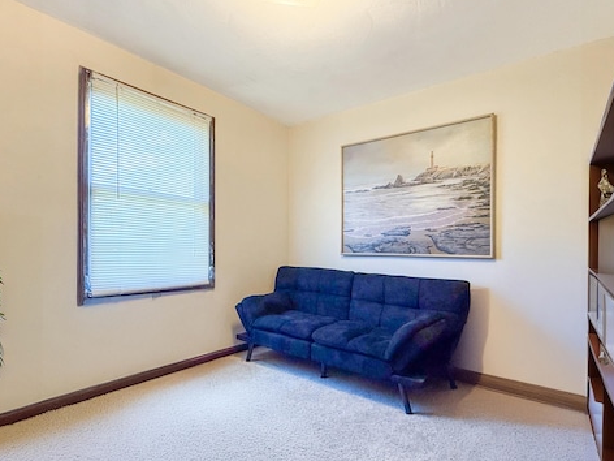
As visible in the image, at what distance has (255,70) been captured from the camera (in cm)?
311

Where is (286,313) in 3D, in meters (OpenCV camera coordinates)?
(-0.21, 0.87, 3.53)

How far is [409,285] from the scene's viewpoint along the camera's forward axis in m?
3.04

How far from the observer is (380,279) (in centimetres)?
324

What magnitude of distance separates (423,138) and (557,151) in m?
1.05

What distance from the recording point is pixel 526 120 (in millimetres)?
2801

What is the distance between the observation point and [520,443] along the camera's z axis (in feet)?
6.38

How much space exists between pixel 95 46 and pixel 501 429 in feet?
12.8

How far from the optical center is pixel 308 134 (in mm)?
4226

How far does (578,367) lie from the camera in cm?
245

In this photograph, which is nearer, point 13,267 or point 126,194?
point 13,267

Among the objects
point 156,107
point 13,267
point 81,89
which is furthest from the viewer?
point 156,107

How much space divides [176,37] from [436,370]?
315cm

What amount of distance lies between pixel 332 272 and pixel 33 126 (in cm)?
265

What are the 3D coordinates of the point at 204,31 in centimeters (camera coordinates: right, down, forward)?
(-72, -138, 257)

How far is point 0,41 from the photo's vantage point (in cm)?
228

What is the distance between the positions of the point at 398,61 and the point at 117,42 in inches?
85.9

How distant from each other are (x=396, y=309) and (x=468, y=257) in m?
0.76

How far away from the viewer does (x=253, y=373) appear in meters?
3.09

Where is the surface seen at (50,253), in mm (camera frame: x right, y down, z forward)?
(-1767, 168, 2398)

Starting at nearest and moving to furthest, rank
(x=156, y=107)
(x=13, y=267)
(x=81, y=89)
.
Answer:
(x=13, y=267)
(x=81, y=89)
(x=156, y=107)

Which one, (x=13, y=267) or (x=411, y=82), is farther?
(x=411, y=82)

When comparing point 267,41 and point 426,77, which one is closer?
point 267,41
